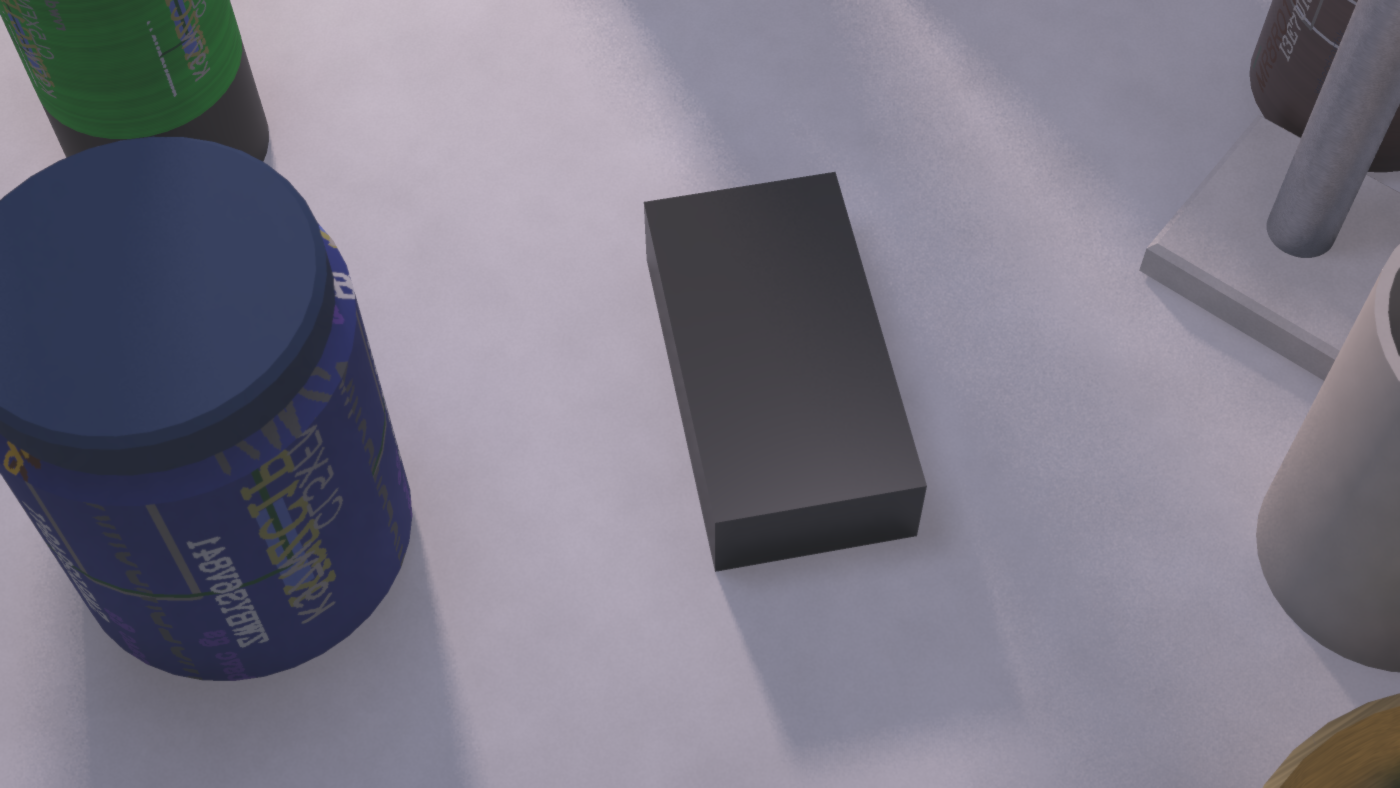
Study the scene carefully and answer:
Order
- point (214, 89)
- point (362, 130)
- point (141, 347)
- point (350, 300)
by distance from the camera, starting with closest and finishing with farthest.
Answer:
point (141, 347)
point (350, 300)
point (214, 89)
point (362, 130)

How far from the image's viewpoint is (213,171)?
0.429m

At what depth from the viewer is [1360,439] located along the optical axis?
43.7cm

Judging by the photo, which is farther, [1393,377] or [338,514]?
[338,514]

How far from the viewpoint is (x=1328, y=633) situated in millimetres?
492

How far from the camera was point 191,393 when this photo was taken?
39.8 centimetres

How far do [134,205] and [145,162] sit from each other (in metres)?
0.012

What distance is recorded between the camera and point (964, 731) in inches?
19.13

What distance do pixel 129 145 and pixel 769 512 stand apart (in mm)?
179

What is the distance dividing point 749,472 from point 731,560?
27 millimetres

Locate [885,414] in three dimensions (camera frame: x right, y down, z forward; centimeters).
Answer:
(4.9, 0.5, 50.2)

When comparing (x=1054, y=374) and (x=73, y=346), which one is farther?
(x=1054, y=374)

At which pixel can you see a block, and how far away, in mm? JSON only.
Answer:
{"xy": [781, 372], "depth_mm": 509}

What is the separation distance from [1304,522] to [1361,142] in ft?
0.338

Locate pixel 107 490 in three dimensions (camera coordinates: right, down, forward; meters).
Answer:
(-0.126, 0.021, 0.406)

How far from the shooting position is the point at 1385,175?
578 millimetres

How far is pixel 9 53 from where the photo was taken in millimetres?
607

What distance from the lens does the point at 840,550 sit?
51.3 centimetres
